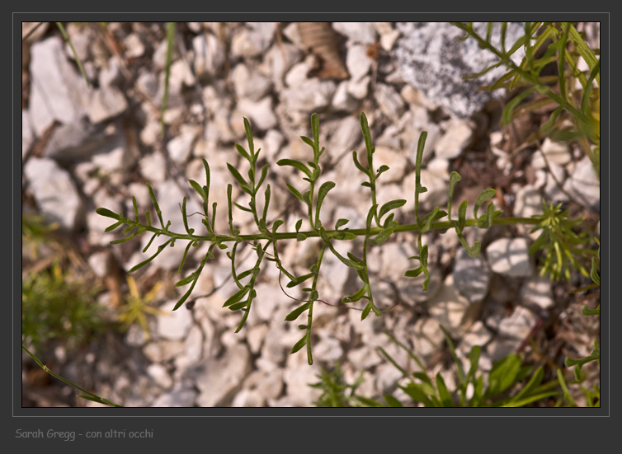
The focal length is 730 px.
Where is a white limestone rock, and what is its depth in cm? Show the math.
Pixel: (54, 193)
Opposite edges: (31, 158), (77, 227)
Apparent size = √((77 − 31)² + (227 − 158)²) = 83 px
True size ≈ 2.6 cm
Distance from the camera = focal length × true size / apparent size = 730 × 2.6 / 83 = 22.9 cm
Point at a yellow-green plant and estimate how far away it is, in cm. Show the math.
Pixel: (436, 388)
Opposite edges: (313, 386), (558, 383)
Apparent size = √((558 − 313)² + (386 − 383)²) = 245 px
True size ≈ 6.1 cm
Distance from the camera = focal length × true size / apparent size = 730 × 6.1 / 245 = 18.2 cm
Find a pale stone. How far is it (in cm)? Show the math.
Pixel: (54, 86)
Opposite edges: (49, 38), (60, 122)
Apparent size = √((60 − 49)² + (122 − 38)²) = 85 px
True size ≈ 2.6 cm
Distance from the camera = focal length × true size / apparent size = 730 × 2.6 / 85 = 22.3 cm
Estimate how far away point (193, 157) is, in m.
0.218
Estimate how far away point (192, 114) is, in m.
0.219
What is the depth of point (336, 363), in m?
0.200
